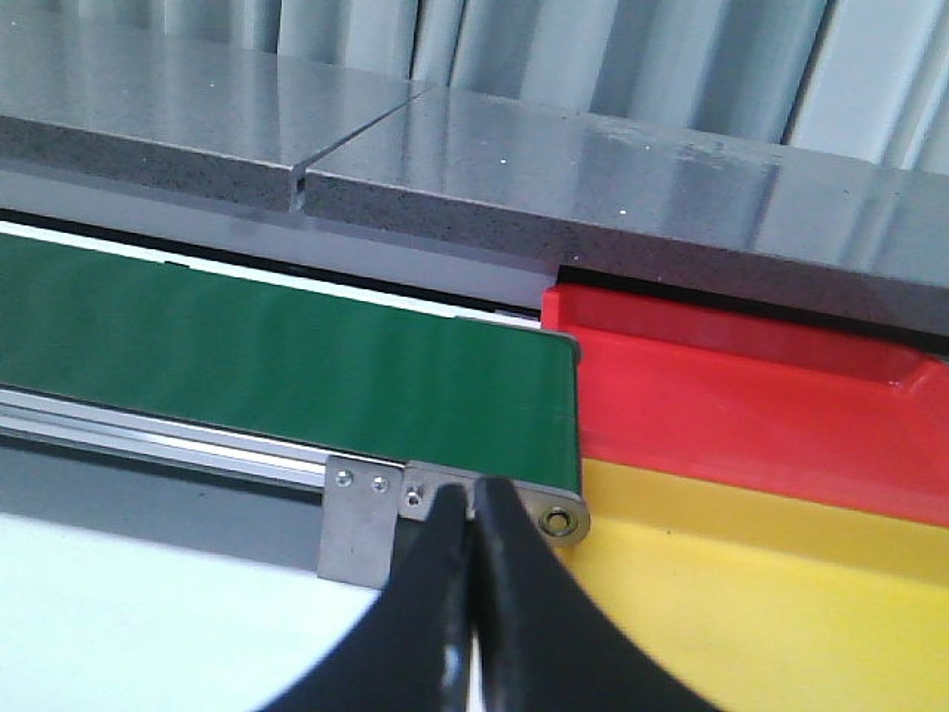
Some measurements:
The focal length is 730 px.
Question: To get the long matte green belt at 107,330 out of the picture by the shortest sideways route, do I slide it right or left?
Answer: Left.

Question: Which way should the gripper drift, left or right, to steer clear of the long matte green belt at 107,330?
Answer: Right.

